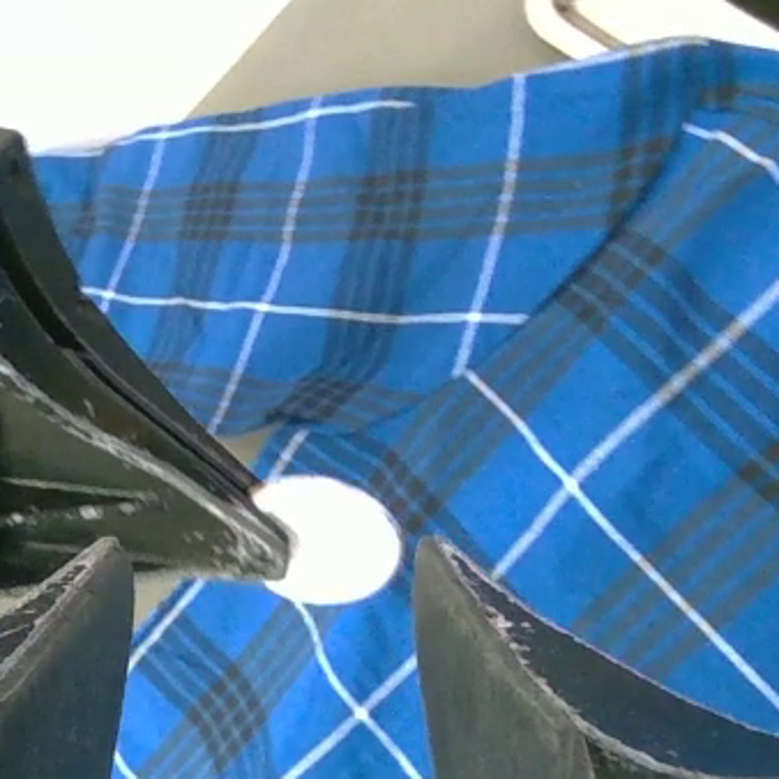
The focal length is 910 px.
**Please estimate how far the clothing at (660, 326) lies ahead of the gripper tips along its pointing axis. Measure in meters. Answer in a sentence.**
For the fingertips to be even with the clothing at (660, 326), the arm must advance 0.155 meters.

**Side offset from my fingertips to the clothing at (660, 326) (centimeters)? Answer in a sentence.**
Seen from the wrist camera, the clothing at (660, 326) is offset from the fingertips by 13.5 centimeters right.

